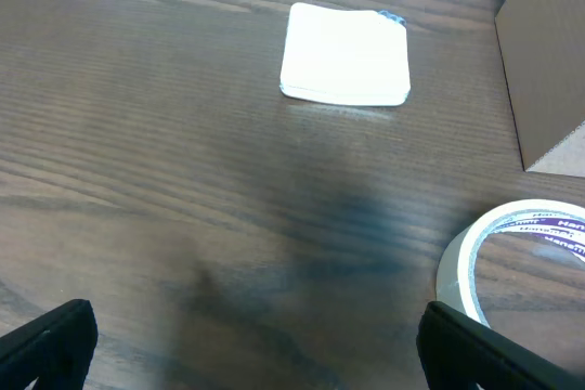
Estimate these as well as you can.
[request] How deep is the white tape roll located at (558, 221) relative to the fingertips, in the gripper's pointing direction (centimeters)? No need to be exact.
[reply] 7 centimeters
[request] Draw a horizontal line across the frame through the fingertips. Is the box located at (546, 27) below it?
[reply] no
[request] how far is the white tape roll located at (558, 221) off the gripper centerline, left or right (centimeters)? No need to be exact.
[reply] 14 centimeters to the right
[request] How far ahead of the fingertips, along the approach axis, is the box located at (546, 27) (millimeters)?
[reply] 144 millimeters
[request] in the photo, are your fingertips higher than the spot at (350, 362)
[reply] yes
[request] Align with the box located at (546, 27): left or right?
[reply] right
